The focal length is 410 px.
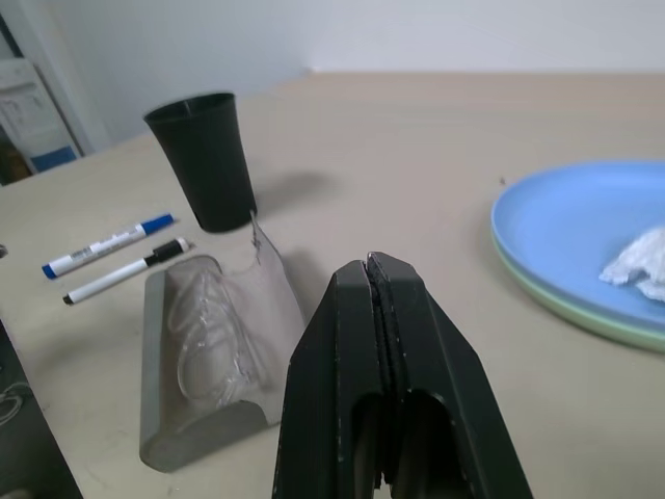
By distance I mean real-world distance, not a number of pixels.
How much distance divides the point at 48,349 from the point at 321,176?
0.992ft

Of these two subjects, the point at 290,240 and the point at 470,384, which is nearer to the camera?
the point at 470,384

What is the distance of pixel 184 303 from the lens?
27.1 cm

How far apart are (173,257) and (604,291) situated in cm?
33.6

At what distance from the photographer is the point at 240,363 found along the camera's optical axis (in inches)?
8.86

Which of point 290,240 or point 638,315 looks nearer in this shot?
point 638,315

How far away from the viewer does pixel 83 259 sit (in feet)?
1.308

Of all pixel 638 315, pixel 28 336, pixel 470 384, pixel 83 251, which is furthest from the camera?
pixel 83 251

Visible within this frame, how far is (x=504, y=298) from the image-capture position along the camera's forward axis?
0.250m

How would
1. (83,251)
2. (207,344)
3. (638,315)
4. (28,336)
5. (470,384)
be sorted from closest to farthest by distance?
(470,384), (638,315), (207,344), (28,336), (83,251)

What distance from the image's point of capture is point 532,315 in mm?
235

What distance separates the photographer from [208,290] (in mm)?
279

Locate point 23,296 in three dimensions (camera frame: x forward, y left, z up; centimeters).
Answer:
(37.5, 28.3, -4.5)

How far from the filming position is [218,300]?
27.1 centimetres

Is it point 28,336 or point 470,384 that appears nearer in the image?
point 470,384

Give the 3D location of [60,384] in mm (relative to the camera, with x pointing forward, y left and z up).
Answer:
(272, 180, -91)

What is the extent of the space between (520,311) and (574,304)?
0.100 ft

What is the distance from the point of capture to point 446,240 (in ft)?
1.019

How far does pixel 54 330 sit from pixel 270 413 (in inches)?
8.60

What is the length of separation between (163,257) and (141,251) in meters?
0.046

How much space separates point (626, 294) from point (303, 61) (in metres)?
0.887

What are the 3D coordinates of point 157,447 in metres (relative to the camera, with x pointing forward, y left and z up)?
(0.194, 0.082, -0.095)

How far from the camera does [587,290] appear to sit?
230 mm
